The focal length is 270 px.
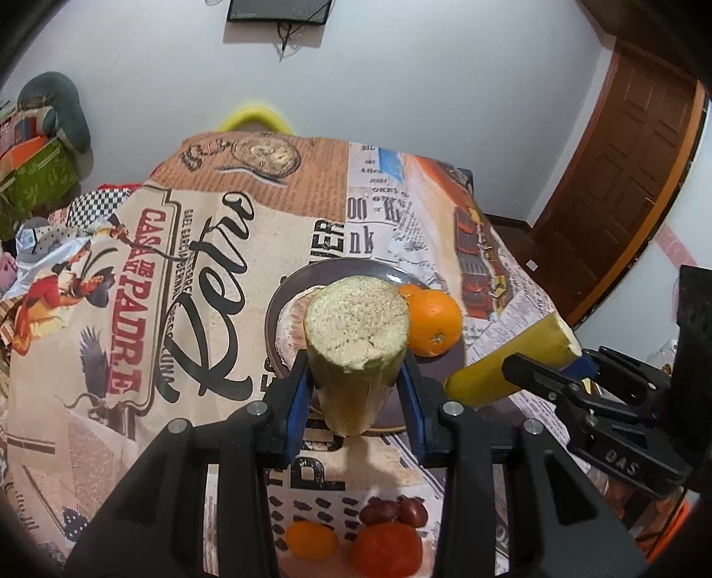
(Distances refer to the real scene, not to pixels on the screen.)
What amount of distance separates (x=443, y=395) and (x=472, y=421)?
17 millimetres

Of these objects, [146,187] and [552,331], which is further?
[146,187]

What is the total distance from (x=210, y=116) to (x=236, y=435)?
1.293 m

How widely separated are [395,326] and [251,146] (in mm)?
470

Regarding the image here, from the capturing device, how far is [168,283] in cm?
23.9

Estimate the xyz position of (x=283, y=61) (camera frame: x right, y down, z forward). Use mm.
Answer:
(-303, -930, 813)

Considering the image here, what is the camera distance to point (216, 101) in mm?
853

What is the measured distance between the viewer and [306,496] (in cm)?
15.0

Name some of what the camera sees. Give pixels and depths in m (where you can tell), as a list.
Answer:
- wooden door (623, 178)
- newspaper-print cloth (200, 289): 0.236 m

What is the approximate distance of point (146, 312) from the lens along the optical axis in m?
0.205

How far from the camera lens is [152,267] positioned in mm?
236

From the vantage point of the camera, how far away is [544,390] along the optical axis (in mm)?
113

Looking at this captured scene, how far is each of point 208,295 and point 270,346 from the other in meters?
0.091

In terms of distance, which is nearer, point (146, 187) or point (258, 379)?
point (258, 379)

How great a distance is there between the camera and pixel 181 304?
0.709 ft

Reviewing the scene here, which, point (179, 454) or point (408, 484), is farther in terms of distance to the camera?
point (408, 484)

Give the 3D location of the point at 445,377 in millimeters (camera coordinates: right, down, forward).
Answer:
(81, 84, 234)

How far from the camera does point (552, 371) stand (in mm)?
115
